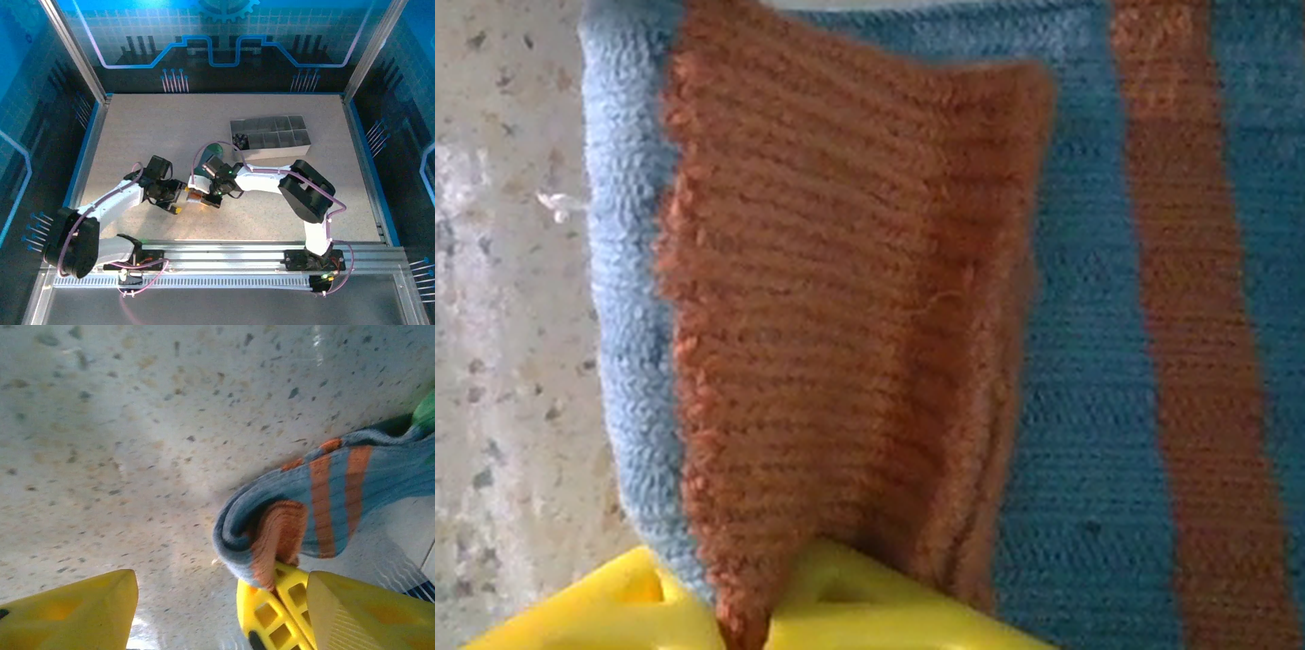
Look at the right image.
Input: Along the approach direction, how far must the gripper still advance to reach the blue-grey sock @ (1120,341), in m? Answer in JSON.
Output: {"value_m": 0.014}
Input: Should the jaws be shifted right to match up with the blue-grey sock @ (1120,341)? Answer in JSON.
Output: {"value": true}
